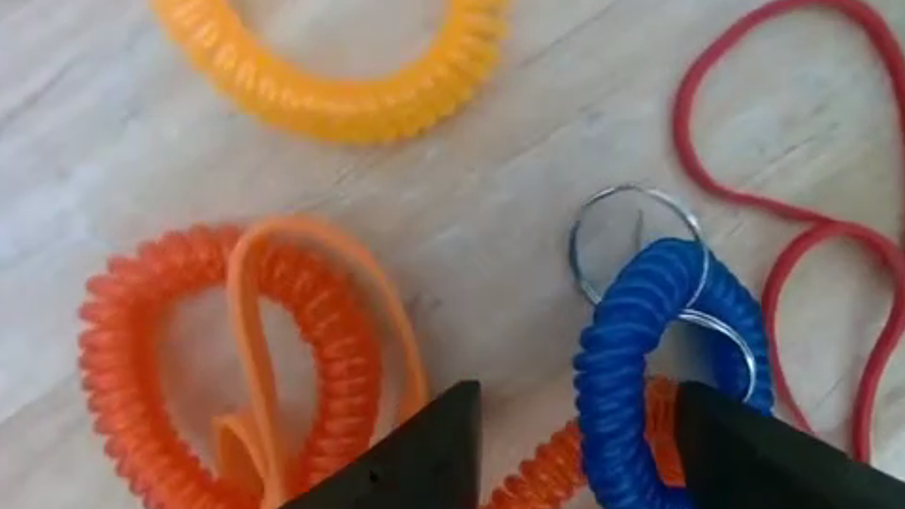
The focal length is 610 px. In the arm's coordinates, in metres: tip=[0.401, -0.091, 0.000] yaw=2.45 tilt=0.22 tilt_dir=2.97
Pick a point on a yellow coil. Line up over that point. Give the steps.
Yellow coil: pixel (342, 63)
Going straight down, the gripper lands at: (582, 401)
Gap right in the picture ≈ -0.038 m
Gap up in the picture ≈ 0.057 m
Picture right, in the arm's axes = (cos(yaw), sin(yaw)) = (cos(2.45), sin(2.45)) = (-0.770, 0.638)
Picture up, in the arm's axes = (-sin(yaw), cos(yaw)) = (-0.638, -0.770)
Move = gap right * picture right + gap up * picture up = -0.038 * (-0.770, 0.638) + 0.057 * (-0.638, -0.770) = (-0.007, -0.068) m
Goal = tip + move = (0.401, -0.091) + (-0.007, -0.068) = (0.394, -0.159) m
Length of the move = sqrt((-0.007)^2 + (-0.068)^2) = 0.068 m
Lined up before moving (within 0.02 m)? 0.068 >= 0.02, so no
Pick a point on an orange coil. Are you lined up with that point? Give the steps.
Orange coil: pixel (545, 508)
Going straight down, the gripper lands at: (582, 401)
Gap right in the picture ≈ -0.007 m
Gap up in the picture ≈ -0.018 m
Picture right, in the arm's axes = (cos(yaw), sin(yaw)) = (cos(2.45), sin(2.45)) = (-0.770, 0.638)
Picture up, in the arm's axes = (-sin(yaw), cos(yaw)) = (-0.638, -0.770)
Move = gap right * picture right + gap up * picture up = -0.007 * (-0.770, 0.638) + (-0.018) * (-0.638, -0.770) = (0.017, 0.009) m
Goal = tip + move = (0.401, -0.091) + (0.017, 0.009) = (0.418, -0.082) m
Length of the move = sqrt(0.017^2 + 0.009^2) = 0.019 m
Lined up (within 0.02 m)? 0.019 < 0.02, so yes
